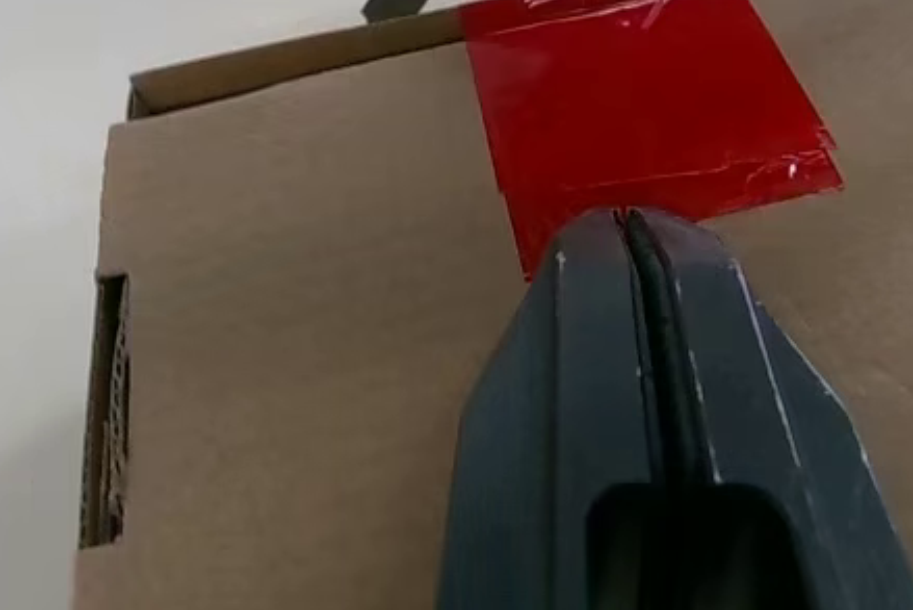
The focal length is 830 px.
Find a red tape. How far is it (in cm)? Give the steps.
Pixel: (639, 90)
Edge pixels: (489, 143), (785, 59)
Size in the image = √((785 − 489)² + (143 − 59)²) = 308 px
Physical size ≈ 4.6 cm
Distance = focal length × physical size / size in the image = 830 × 4.6 / 308 = 12.4 cm
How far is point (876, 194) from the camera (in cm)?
10.9
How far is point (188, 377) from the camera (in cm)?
9.8
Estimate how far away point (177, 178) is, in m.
0.116
